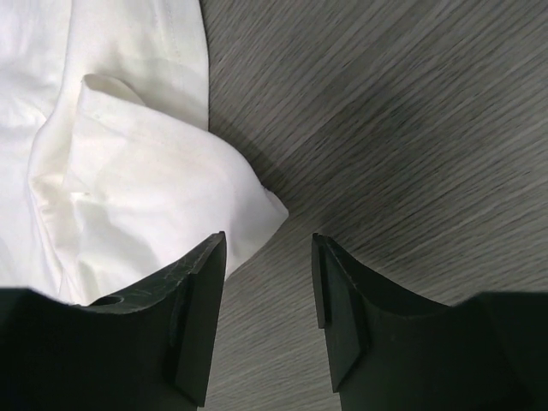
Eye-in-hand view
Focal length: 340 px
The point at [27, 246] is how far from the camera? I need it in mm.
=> 310 millimeters, roughly.
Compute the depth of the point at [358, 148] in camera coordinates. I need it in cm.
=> I'd say 13.7 centimeters.
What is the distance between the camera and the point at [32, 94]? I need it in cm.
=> Close to 24.2 centimeters.
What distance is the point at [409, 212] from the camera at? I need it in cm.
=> 13.4 centimeters or so.
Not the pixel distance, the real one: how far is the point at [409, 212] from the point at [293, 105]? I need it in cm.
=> Best guess: 6.6 centimeters.
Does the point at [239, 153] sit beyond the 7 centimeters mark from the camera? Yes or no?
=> yes
